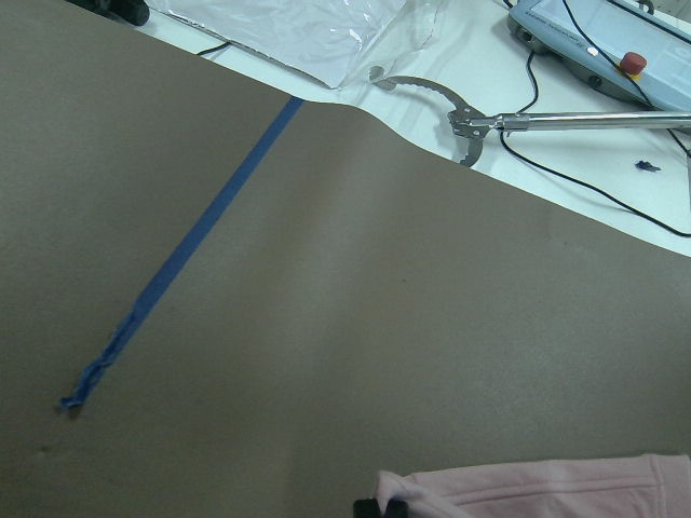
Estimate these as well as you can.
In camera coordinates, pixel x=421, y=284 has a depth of 30.0 centimetres.
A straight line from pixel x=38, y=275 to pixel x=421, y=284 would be 20.7 centimetres long.
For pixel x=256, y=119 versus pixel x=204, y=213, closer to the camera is pixel x=204, y=213.
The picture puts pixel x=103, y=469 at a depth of 21.3 centimetres.
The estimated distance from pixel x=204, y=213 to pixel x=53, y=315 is 9.6 centimetres.
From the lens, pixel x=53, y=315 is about 24.5 centimetres away.
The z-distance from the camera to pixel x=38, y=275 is 25.5 centimetres.
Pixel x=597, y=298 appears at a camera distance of 32.1 centimetres.
